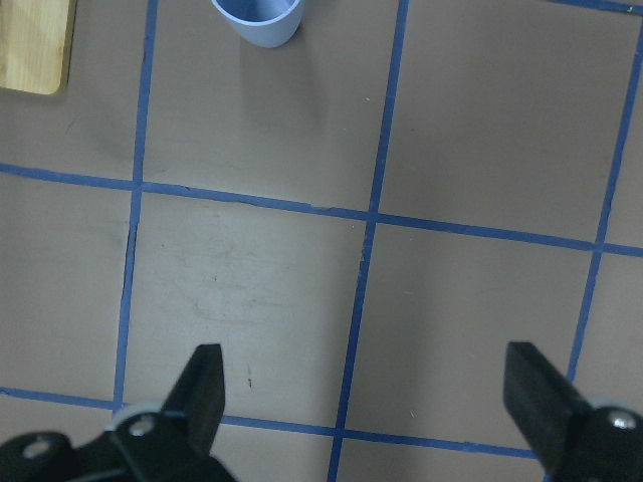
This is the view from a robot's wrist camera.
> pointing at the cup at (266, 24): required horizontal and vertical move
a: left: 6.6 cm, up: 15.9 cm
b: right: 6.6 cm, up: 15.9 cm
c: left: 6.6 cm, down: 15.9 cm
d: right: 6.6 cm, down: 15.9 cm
a
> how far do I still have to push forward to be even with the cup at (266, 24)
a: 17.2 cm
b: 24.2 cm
b
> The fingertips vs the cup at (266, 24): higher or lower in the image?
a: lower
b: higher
a
